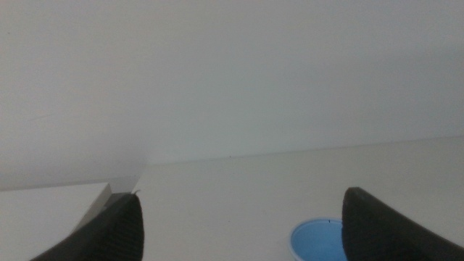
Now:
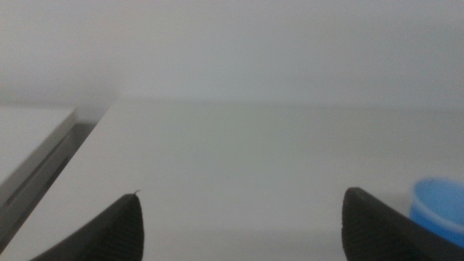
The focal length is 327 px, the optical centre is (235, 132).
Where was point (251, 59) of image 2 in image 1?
[267, 114]
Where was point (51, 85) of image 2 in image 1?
[86, 164]
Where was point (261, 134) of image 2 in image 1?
[287, 187]
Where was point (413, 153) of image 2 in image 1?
[446, 188]
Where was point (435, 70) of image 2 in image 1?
[454, 99]
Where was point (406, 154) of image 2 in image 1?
[439, 189]
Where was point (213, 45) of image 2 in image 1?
[230, 107]
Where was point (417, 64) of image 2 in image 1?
[434, 96]
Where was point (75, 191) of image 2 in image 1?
out of view
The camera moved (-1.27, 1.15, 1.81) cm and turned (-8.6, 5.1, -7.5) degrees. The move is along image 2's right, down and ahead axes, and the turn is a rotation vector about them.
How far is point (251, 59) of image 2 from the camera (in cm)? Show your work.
Match in image 1: (267, 114)
Lens distortion: small
Without the rotation = (267, 114) rotated by (8.6, -5.1, 7.5) degrees = (243, 67)
Parallax in x = 243 − 251 = -8 px, too small to triangulate
Estimated depth ≈ 60.2 cm
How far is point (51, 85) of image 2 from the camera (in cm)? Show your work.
Match in image 1: (86, 164)
Lens distortion: small
Without the rotation = (86, 164) rotated by (8.6, -5.1, 7.5) degrees = (49, 93)
Parallax in y = 93 − 85 = 8 px, too small to triangulate
Estimated depth ≈ 62.3 cm
